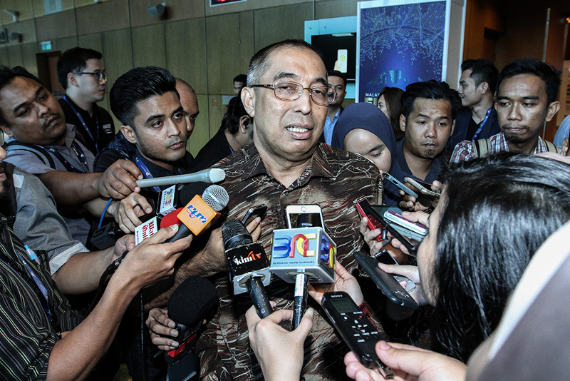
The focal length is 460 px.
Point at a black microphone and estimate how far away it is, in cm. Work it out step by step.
Pixel: (247, 265)
Opposite edges: (230, 220), (266, 317)
Span in pixels = sqrt((266 - 230)**2 + (317 - 220)**2) = 103 px
True span ~ 14.1 cm
Depth = focal length * true span / span in pixels = 460 * 14.1 / 103 = 63.0 cm
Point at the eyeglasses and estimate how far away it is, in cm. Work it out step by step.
Pixel: (298, 91)
Opposite edges: (250, 85), (333, 97)
Span in pixels = sqrt((333 - 250)**2 + (97 - 85)**2) = 84 px
True span ~ 15.8 cm
Depth = focal length * true span / span in pixels = 460 * 15.8 / 84 = 86.5 cm
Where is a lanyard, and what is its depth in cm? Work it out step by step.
Pixel: (85, 124)
Opposite edges: (64, 95), (98, 150)
Span in pixels = sqrt((98 - 64)**2 + (150 - 95)**2) = 65 px
True span ~ 28.9 cm
Depth = focal length * true span / span in pixels = 460 * 28.9 / 65 = 204.5 cm
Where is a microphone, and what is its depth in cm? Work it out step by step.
Pixel: (303, 262)
Opposite edges: (296, 327), (301, 215)
Span in pixels = sqrt((301 - 296)**2 + (327 - 215)**2) = 112 px
True span ~ 15.6 cm
Depth = focal length * true span / span in pixels = 460 * 15.6 / 112 = 64.1 cm
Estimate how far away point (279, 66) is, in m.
0.853
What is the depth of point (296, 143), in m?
0.859
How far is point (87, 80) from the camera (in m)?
2.091
